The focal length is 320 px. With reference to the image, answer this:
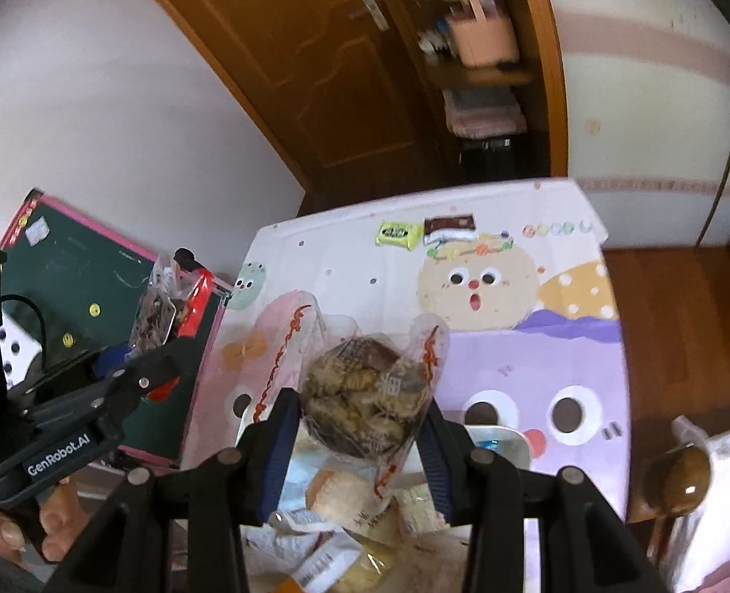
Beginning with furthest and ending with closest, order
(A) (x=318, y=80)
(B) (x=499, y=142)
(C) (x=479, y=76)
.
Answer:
(A) (x=318, y=80)
(B) (x=499, y=142)
(C) (x=479, y=76)

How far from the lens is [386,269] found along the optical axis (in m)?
0.487

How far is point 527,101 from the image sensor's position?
2.515ft

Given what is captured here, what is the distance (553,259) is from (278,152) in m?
1.612

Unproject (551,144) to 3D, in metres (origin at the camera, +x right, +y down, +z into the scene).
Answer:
(0.517, -0.426, 0.692)

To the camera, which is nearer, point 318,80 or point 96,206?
point 96,206

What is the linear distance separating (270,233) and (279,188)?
3.505 feet

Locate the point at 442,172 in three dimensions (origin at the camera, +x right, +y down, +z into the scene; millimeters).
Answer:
(420, -673, 1583)

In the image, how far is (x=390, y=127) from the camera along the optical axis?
1412 millimetres

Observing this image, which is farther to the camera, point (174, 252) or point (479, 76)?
point (174, 252)

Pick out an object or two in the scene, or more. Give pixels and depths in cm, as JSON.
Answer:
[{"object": "tan nutty snack packet", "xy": [361, 397], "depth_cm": 10.1}, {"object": "dark cake", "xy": [155, 314], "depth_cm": 14.9}, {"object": "yellow-green packet", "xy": [396, 233], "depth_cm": 50.1}, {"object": "brown packet", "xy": [449, 227], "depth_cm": 46.5}, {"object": "white container", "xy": [509, 436], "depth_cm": 25.2}]

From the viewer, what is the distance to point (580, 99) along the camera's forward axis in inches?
21.93

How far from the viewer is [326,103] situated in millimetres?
1330

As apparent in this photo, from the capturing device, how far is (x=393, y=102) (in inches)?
50.51

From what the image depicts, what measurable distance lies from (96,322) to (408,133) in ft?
4.950

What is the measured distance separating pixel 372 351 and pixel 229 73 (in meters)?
1.687

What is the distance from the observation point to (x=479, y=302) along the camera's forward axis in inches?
15.55

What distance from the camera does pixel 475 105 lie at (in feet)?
3.173
